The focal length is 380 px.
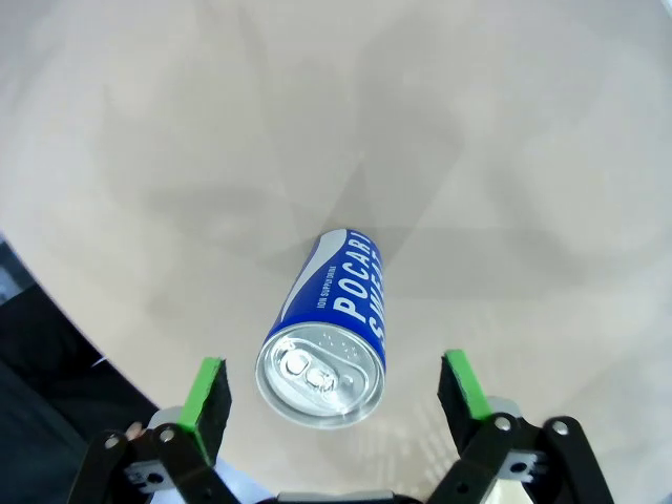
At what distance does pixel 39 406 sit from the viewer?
1.386 ft

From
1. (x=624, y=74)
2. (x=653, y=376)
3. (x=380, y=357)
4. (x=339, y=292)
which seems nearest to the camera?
(x=380, y=357)

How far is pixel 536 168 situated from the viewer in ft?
0.753

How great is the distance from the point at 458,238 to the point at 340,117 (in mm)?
113

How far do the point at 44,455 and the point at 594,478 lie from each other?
0.641m

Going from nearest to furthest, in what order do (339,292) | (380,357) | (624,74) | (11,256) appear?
(380,357), (339,292), (624,74), (11,256)

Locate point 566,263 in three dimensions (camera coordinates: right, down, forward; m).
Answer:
(0.173, 0.003, 0.249)

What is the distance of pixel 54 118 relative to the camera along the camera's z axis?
0.248m

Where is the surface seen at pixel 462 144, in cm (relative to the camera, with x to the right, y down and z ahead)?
(8.3, -7.4, 23.0)

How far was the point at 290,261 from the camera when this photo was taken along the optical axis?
0.270 metres

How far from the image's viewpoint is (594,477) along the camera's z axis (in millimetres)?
65

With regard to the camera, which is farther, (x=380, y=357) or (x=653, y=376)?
(x=653, y=376)

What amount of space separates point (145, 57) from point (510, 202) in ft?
0.921

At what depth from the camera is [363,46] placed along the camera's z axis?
0.215 m

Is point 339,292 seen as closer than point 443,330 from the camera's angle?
Yes

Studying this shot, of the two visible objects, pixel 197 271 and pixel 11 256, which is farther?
pixel 11 256

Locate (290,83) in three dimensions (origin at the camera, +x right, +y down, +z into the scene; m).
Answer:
(-0.029, -0.113, 0.228)

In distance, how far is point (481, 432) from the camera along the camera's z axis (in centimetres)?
8.8

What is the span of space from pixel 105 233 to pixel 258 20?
0.207 meters

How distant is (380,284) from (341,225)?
65 millimetres

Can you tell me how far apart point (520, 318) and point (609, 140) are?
15.2 centimetres

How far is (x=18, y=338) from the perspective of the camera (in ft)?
1.574

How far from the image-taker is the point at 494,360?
0.282 m
